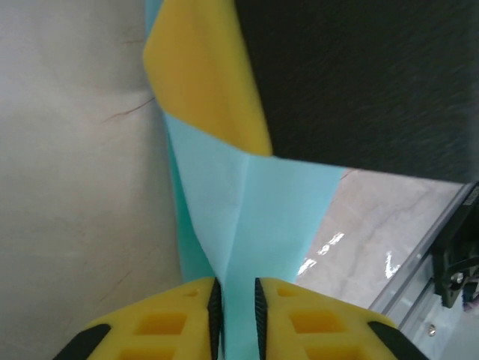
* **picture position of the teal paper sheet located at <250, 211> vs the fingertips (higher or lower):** higher
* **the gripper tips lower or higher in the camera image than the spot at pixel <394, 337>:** higher
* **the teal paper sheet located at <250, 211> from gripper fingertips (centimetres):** 3.3
